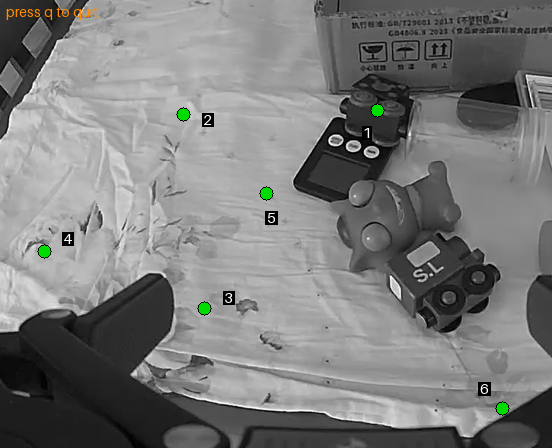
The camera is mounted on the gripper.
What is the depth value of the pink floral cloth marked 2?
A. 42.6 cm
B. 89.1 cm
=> A. 42.6 cm
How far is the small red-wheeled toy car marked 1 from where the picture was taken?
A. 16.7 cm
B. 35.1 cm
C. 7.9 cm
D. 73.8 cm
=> B. 35.1 cm
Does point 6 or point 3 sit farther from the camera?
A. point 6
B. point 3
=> B. point 3
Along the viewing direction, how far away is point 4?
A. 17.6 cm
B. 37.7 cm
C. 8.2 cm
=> B. 37.7 cm
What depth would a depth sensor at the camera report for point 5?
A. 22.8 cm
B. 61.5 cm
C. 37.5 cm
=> C. 37.5 cm
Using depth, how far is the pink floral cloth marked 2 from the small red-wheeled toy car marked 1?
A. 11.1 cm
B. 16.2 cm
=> B. 16.2 cm
